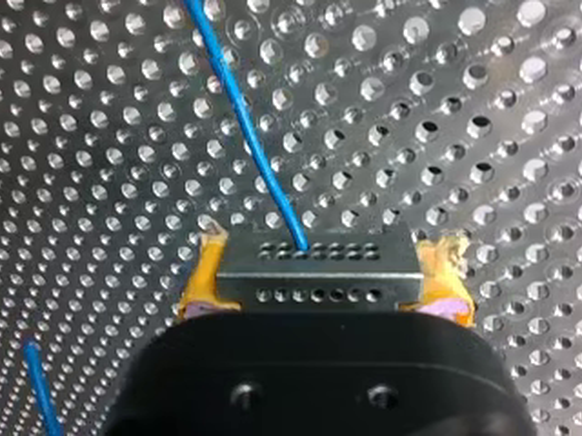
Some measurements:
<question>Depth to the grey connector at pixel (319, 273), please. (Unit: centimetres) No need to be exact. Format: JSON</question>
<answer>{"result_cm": 11}</answer>
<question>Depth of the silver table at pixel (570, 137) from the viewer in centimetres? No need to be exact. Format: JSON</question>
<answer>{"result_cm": 20}</answer>
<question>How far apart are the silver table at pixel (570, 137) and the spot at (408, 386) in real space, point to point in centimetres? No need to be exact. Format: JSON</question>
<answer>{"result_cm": 17}</answer>
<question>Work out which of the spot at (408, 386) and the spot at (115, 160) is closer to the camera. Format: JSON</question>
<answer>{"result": "spot at (408, 386)"}</answer>
